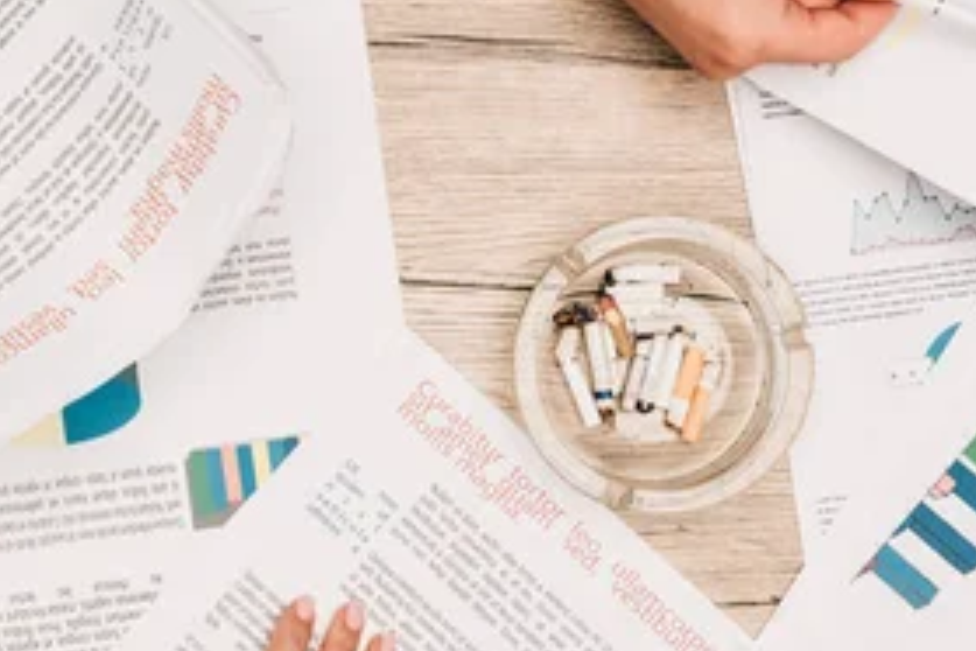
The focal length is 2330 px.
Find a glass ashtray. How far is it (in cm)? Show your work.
Location: (687, 351)
Edges: (526, 306), (799, 425)
Apparent size = √((799 - 526)² + (425 - 306)²) = 298 px
Actual size ≈ 12.3 cm
Distance from the camera = focal length × actual size / apparent size = 2330 × 12.3 / 298 = 96.2 cm
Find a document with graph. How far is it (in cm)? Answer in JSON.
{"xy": [159, 418], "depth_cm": 96.9}
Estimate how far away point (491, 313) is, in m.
0.972
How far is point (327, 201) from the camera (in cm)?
97.5
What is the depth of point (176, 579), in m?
0.972
